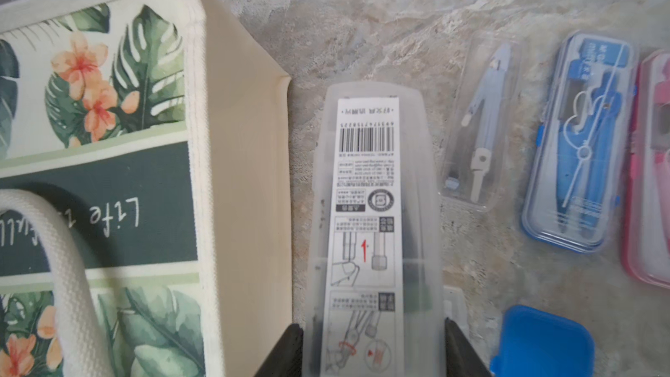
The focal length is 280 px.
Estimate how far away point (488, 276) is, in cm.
20.1
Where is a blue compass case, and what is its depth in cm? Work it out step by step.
Location: (580, 151)
Opposite edges: (560, 246), (603, 36)
Size in pixels = √((603 - 560)² + (246 - 36)²) = 214 px
Actual size ≈ 15.7 cm
Distance = focal length · actual size / size in pixels = 280 · 15.7 / 214 = 20.5 cm
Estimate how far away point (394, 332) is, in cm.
8.0
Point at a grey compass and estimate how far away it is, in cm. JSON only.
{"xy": [482, 124], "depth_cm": 23.0}
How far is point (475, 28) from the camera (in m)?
0.26
